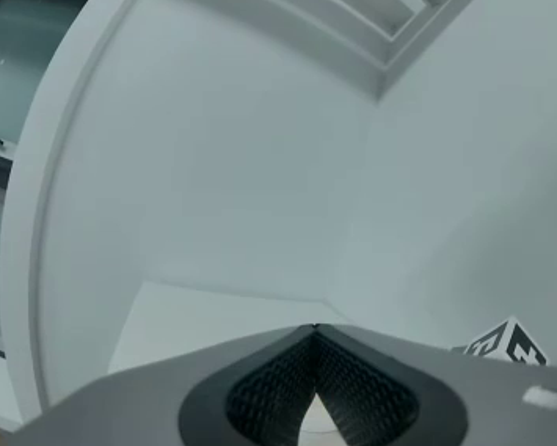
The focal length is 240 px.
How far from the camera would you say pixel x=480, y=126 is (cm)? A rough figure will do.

Approximately 42 centimeters.

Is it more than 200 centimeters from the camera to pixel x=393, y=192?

Nope.

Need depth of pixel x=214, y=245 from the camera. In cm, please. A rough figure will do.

Approximately 68 centimeters.

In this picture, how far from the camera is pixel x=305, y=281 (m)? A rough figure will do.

Approximately 0.80 meters.

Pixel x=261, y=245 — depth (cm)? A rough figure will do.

Approximately 73 centimeters.

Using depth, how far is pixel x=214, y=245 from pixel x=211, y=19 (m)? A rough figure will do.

Approximately 0.69 meters.

